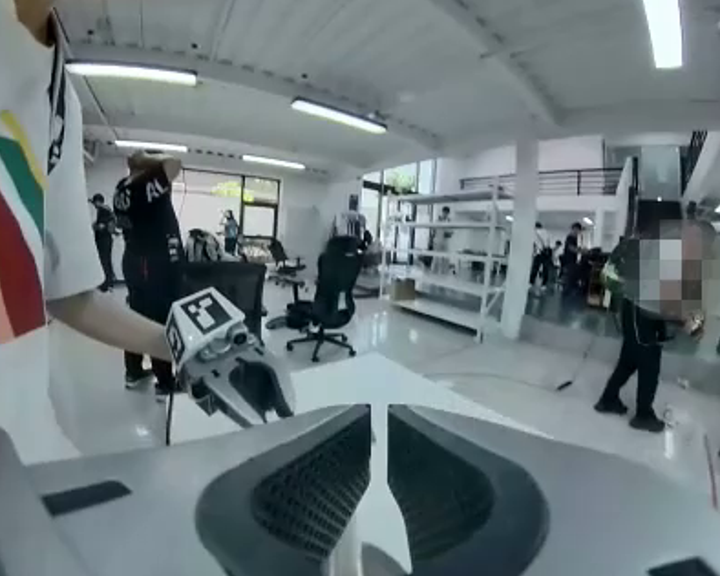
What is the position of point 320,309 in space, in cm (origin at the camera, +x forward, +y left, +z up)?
(247.5, 35.3, -19.9)

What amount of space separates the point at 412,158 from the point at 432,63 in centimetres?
220.8

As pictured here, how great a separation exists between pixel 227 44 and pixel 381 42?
1.445 meters

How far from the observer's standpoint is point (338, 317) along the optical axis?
8.253ft

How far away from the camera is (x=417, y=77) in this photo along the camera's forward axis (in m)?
2.392

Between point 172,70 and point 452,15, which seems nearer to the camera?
point 452,15

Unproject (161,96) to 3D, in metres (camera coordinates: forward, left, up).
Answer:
(2.687, 2.621, 2.411)

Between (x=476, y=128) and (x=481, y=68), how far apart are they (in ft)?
4.937

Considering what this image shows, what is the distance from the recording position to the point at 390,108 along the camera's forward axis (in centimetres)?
310.3

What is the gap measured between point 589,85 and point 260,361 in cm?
348.3

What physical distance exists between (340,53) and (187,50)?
1.532 metres

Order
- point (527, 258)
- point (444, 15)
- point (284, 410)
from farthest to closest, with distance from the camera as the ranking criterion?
point (527, 258) → point (444, 15) → point (284, 410)

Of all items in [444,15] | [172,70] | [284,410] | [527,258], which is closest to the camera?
[284,410]

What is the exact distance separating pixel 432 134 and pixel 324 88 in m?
1.880

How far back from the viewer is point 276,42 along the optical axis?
1.944m

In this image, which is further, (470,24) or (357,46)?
(357,46)

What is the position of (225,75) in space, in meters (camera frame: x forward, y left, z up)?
(2.251, 1.429, 2.149)

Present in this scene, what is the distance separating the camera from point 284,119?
3.566m

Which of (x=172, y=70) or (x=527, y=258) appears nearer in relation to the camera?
(x=172, y=70)

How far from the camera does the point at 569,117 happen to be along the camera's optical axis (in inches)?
94.24

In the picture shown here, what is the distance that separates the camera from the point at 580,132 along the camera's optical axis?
2.345 metres

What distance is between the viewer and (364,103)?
10.137 feet

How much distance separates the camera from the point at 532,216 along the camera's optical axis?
297.8 cm
